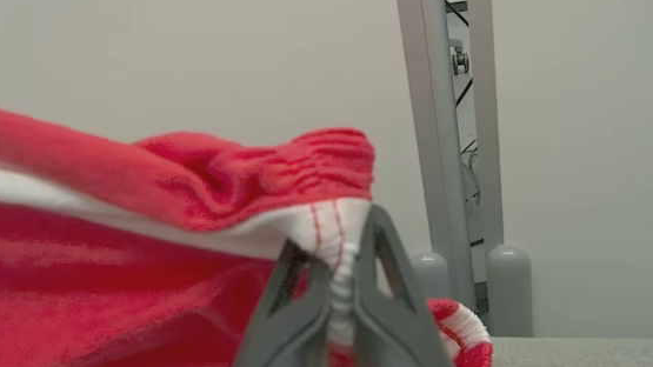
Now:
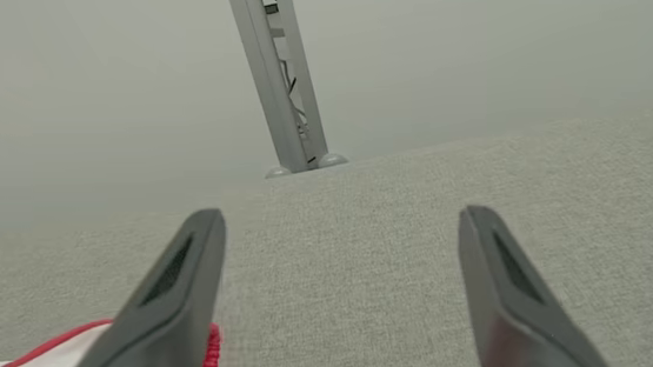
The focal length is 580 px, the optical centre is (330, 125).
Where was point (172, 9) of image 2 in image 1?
[313, 19]
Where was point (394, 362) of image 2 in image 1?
out of view
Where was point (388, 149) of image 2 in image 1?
[595, 258]
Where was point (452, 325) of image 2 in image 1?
out of view
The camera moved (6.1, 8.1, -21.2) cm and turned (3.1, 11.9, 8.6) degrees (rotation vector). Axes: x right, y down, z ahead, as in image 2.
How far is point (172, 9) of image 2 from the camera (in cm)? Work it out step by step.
In image 1: (313, 19)
Lens distortion: small
With the camera's turn undone = (313, 19) rotated by (-3.1, -11.9, -8.6) degrees = (177, 61)
Parallax in y = 61 − 9 = 52 px
Pixels from centre = 61 − 125 = -64 px
Depth = (focal length × move down − pixels from centre × move ahead) ÷ parallax = (580 × 8.1 − (-64) × (-21.2)) ÷ 52 = (4698 − 1356.8) ÷ 52 = 3341.2 ÷ 52 = 64.3 cm
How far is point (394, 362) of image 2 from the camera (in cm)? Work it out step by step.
In image 1: out of view, so can't triangulate
Estimated depth ≈ 24.0 cm
